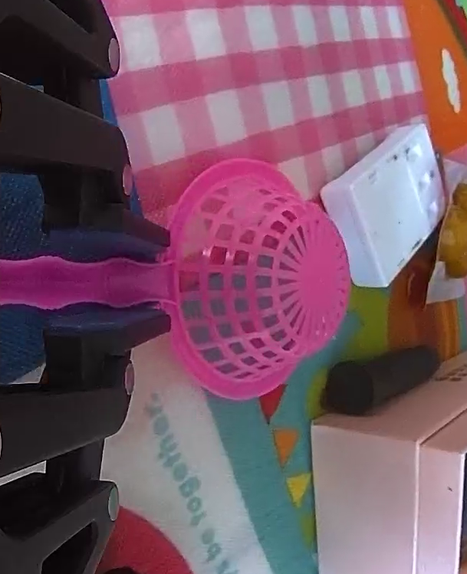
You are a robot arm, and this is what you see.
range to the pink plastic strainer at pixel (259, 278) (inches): 6
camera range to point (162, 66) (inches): 7
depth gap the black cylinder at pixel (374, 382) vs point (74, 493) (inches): 6
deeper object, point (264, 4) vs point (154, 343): point (264, 4)
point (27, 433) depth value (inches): 3
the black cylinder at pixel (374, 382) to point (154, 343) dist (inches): 4
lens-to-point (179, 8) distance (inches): 7
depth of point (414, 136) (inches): 10
